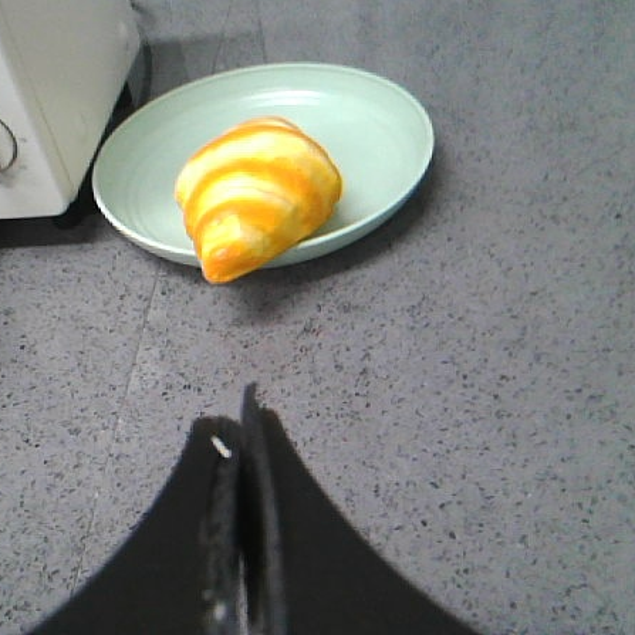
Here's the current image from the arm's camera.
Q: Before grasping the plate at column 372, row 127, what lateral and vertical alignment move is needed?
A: Right: 0.086 metres and up: 0.006 metres
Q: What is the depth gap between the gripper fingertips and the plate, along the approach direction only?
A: Roughly 0.338 metres
